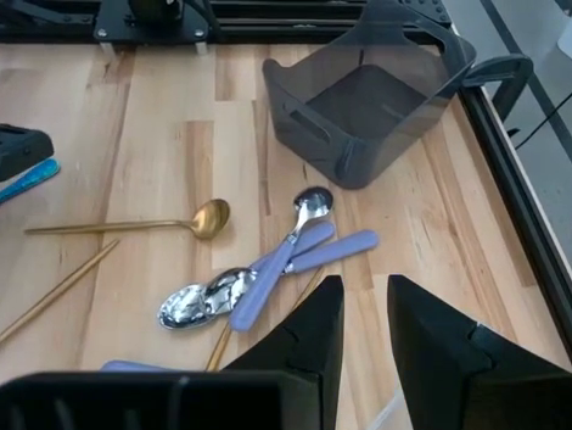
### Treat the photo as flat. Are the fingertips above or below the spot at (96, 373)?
above

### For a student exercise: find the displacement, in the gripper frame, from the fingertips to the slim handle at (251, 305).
7.5 cm left, 11.2 cm down and 16.6 cm forward

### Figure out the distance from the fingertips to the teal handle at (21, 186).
38.8 cm

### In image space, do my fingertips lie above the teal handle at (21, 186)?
no

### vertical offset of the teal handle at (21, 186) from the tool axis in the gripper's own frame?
4.1 cm down

